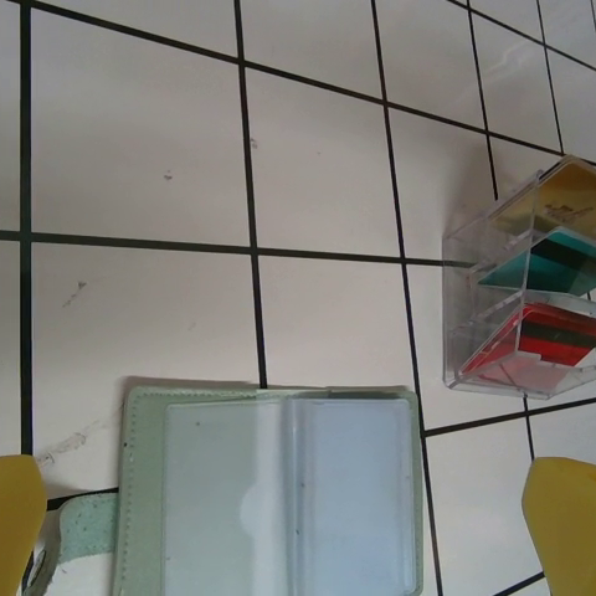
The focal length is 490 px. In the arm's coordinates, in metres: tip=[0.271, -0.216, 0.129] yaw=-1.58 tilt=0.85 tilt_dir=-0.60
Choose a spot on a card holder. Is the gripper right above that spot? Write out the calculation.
Card holder: at (273, 497)
Going straight down, the gripper lands at: (121, 442)
Error right in the image ≈ 0.068 m
Error up in the image ≈ -0.025 m
Image right, in the arm's axes = (cos(yaw), sin(yaw)) = (cos(-1.58), sin(-1.58)) = (-0.009, -1.000)
Image up, in the arm's axes = (-sin(yaw), cos(yaw)) = (1.000, -0.009)
Move = error right * image right + error up * image up = 0.068 * (-0.009, -1.000) + (-0.025) * (1.000, -0.009) = (-0.026, -0.068) m
Goal = tip + move = (0.271, -0.216) + (-0.026, -0.068) = (0.245, -0.284) m
Length of the move = sqrt((-0.026)^2 + (-0.068)^2) = 0.073 m
Lined up (within 0.02 m)? 0.073 >= 0.02, so no
